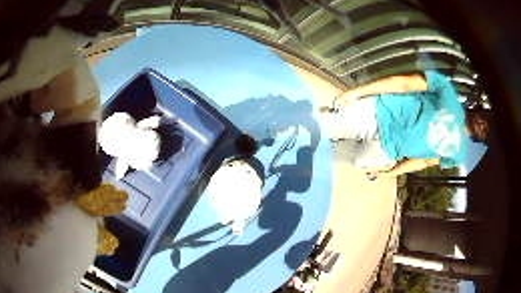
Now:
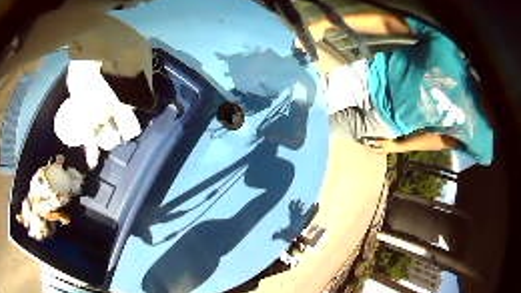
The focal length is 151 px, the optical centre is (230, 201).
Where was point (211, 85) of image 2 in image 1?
[228, 120]
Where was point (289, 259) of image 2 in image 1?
[303, 286]
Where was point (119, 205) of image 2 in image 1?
[152, 215]
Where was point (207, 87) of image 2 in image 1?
[224, 121]
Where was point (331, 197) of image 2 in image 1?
[343, 223]
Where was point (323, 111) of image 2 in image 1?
[325, 138]
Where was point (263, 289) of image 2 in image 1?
out of view
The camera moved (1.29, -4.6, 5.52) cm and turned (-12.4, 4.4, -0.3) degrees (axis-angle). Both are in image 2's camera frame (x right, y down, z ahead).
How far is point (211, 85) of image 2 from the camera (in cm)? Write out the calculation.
Match in image 1: (228, 120)
Lens distortion: too large to triangulate
Estimated depth ≈ 30.2 cm
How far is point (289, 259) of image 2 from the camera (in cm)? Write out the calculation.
Match in image 1: (303, 286)
Lens distortion: too large to triangulate
Estimated depth ≈ 149.3 cm
